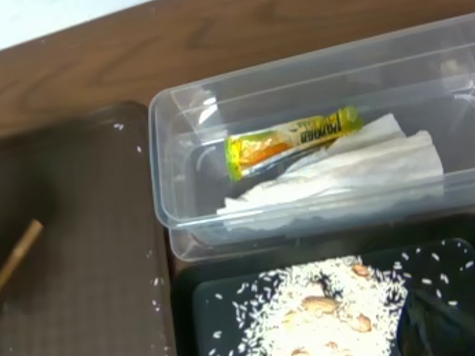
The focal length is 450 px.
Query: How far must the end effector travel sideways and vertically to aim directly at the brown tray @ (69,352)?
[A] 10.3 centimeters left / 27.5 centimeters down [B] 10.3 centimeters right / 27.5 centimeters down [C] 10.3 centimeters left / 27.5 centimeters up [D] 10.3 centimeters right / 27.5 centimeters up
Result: [A]
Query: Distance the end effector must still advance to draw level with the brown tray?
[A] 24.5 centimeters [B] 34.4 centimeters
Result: [A]
